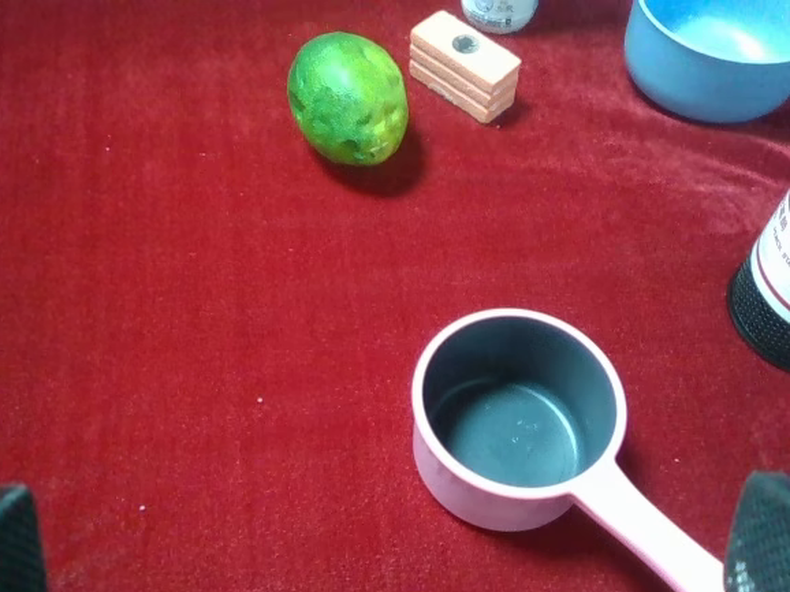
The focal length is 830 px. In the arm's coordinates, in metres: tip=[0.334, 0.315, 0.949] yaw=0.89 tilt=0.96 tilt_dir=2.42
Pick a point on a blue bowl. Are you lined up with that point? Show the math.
Blue bowl: pixel (710, 60)
Going straight down, the gripper lands: below the picture
Offset right in the picture ≈ 0.201 m
Offset up in the picture ≈ 0.327 m
Picture right, in the arm's axes = (cos(yaw), sin(yaw)) = (cos(0.89), sin(0.89)) = (0.629, 0.777)
Picture up, in the arm's axes = (-sin(yaw), cos(yaw)) = (-0.777, 0.629)
Move = offset right × picture right + offset up × picture up = 0.201 × (0.629, 0.777) + 0.327 × (-0.777, 0.629) = (-0.128, 0.362) m
Target = tip + move = (0.334, 0.315) + (-0.128, 0.362) = (0.206, 0.677) m
Length of the move = √((-0.128)² + 0.362²) = 0.384 m
Lined up (within 0.02 m)? 0.384 ≥ 0.02, so no
